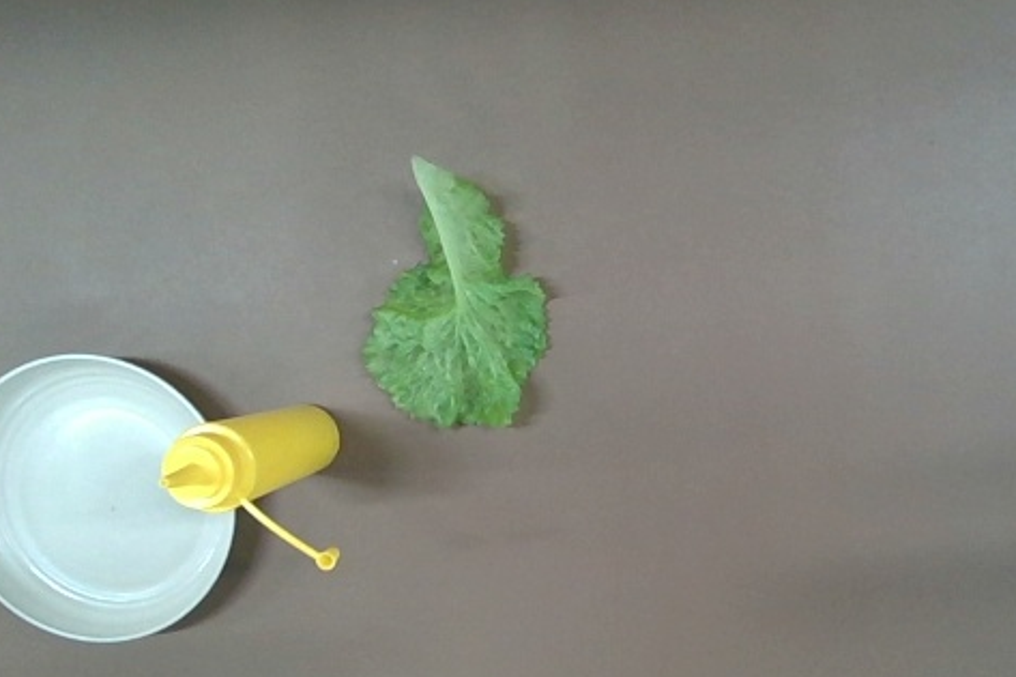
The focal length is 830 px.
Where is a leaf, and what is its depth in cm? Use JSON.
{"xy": [456, 340], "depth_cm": 54.1}
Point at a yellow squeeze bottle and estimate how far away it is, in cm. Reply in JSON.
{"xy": [224, 465], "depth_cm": 41.8}
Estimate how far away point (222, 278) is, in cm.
55.7
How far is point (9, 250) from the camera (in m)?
0.561
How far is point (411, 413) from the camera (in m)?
0.563
